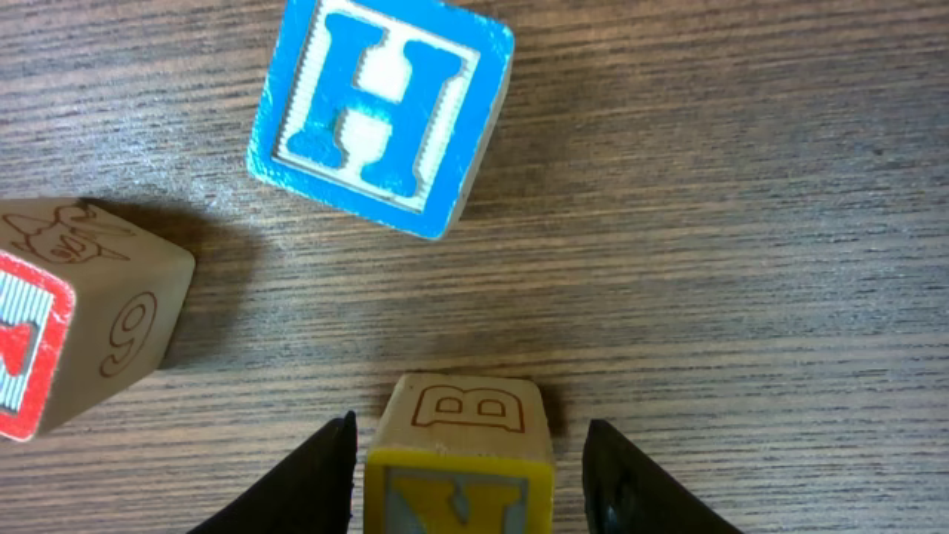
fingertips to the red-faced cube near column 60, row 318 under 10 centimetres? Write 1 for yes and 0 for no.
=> 1
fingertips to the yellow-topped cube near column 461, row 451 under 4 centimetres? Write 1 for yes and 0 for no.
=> 1
